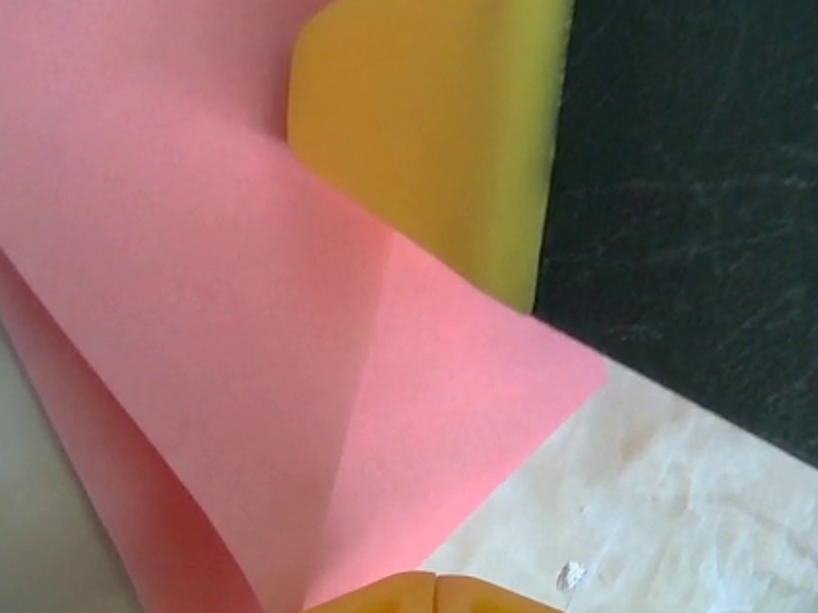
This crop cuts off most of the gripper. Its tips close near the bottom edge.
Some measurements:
From the fingertips, how far forward (along the gripper axis) is the paper near x=84, y=53, in m? Tell me briefly.
Answer: Around 0.008 meters forward.
Where does the paper near x=84, y=53 sit, left or right, with respect to the gripper? Answer in a sentence.
Answer: That's left.
